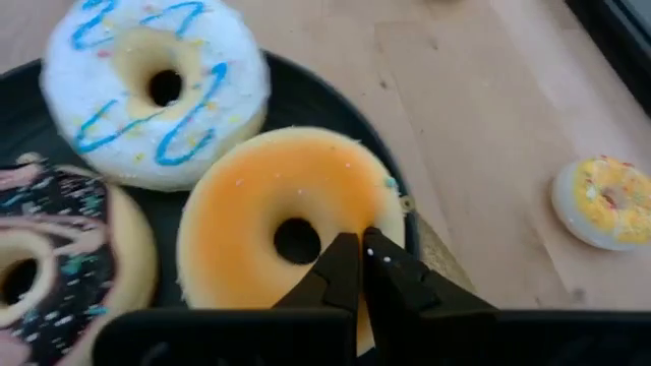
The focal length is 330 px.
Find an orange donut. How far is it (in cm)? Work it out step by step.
Location: (254, 220)
Endpoints: (178, 260), (384, 166)
Apparent size = sqrt((384 - 178)**2 + (260 - 166)**2) = 226 px
True size ~ 7.5 cm
Distance from the camera = focal length * true size / apparent size = 330 * 7.5 / 226 = 11.0 cm
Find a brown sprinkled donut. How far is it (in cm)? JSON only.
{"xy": [56, 253], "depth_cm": 10.3}
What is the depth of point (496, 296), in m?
0.150
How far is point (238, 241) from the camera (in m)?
0.110
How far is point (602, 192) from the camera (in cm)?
16.2
